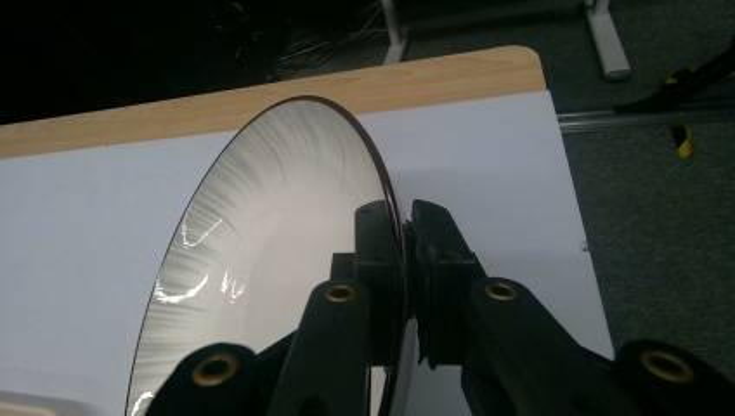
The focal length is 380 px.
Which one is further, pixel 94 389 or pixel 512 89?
pixel 512 89

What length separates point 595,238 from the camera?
0.87 m

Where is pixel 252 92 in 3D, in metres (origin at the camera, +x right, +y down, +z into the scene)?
(-0.122, -0.122, 0.400)

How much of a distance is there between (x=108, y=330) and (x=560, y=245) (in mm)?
266

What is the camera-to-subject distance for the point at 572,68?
47.97 inches

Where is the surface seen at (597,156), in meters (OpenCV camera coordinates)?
(0.618, -0.137, 1.005)

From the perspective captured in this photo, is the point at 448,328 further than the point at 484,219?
No

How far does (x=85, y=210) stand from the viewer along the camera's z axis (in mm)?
314

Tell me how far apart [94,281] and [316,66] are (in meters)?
1.56

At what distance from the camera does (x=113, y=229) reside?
28.9 cm

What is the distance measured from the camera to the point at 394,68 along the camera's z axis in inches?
14.05

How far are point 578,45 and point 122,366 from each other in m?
1.52

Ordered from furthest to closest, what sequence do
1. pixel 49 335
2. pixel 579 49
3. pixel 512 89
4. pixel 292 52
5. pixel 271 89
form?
pixel 292 52 > pixel 579 49 > pixel 271 89 > pixel 512 89 > pixel 49 335

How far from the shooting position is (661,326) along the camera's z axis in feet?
2.40

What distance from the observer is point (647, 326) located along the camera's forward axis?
0.74 meters

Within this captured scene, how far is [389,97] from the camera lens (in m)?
0.33

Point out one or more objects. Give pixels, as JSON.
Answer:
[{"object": "plate", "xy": [269, 252]}]

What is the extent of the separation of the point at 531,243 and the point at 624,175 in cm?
95.2
